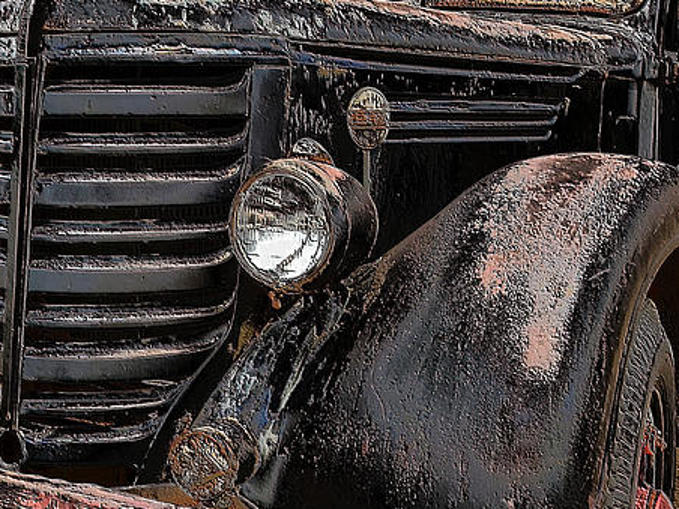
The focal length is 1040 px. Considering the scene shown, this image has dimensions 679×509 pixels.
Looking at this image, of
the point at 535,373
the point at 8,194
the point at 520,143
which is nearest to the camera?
the point at 535,373

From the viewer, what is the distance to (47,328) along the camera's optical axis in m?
2.02

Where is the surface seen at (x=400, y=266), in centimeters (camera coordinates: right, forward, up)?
(12, 202, -2)

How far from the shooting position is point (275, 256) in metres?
1.89

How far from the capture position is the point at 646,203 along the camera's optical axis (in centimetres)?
205

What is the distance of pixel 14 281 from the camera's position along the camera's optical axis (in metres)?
2.02

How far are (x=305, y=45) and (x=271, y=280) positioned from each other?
48 cm

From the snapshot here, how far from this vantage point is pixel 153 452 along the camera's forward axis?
2037 mm

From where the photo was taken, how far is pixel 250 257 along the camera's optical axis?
6.22ft

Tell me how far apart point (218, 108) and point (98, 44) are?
0.83 ft

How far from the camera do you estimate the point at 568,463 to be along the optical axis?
1660 millimetres

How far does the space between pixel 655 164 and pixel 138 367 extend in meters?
1.17

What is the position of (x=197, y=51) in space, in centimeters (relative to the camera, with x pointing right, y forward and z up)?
(-26, 194, 37)

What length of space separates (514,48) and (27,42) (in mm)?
1153

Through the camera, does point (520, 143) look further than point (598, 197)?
Yes

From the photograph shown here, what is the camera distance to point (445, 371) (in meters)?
1.80

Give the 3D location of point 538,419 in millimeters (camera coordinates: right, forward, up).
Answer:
(326, 1693, -271)

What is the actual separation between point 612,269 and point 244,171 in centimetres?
71

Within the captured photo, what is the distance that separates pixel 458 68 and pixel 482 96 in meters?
0.13

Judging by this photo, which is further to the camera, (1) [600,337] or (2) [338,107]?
(2) [338,107]

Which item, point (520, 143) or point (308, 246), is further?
point (520, 143)

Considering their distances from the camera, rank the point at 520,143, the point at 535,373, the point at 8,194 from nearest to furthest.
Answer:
the point at 535,373 < the point at 8,194 < the point at 520,143

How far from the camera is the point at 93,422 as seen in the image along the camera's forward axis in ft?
6.65
